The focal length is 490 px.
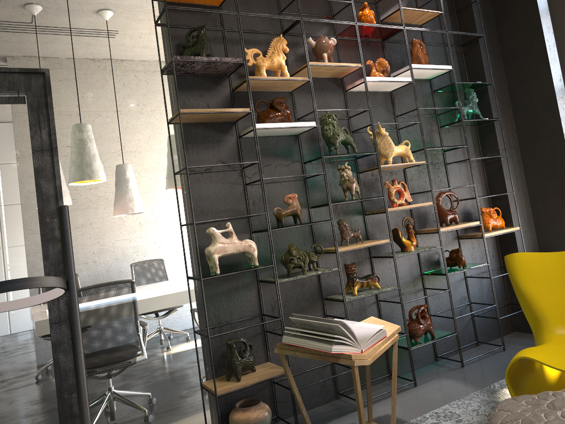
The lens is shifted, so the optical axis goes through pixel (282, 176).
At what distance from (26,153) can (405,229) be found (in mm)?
2840

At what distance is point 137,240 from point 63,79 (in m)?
1.09

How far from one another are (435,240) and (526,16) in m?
2.23

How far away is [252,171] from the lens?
3.45m

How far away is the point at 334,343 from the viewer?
2590mm

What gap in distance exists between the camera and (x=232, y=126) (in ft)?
11.2

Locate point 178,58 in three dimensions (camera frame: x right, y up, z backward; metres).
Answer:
(-0.65, 0.73, -3.03)

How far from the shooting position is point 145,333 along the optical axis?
9.87ft

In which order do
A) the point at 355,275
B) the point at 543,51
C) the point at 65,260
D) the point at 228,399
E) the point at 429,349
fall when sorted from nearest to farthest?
the point at 65,260 → the point at 228,399 → the point at 355,275 → the point at 429,349 → the point at 543,51

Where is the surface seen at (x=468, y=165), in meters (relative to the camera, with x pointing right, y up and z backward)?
(1.72, 0.10, -4.53)

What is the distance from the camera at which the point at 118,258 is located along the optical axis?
300cm

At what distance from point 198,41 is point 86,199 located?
48.2 inches

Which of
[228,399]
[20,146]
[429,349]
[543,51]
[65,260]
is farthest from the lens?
[543,51]

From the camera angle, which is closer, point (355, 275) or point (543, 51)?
point (355, 275)

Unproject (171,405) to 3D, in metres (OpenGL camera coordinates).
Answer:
(-0.68, -1.41, -3.02)

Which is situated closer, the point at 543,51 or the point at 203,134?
the point at 203,134

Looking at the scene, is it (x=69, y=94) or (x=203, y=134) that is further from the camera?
(x=203, y=134)

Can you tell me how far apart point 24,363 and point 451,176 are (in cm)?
356

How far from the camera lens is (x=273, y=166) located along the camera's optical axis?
3.54 metres

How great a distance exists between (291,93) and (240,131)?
541 mm

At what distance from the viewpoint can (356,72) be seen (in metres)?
4.05

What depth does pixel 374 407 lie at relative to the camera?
3281 mm

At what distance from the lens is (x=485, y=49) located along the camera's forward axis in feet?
15.1
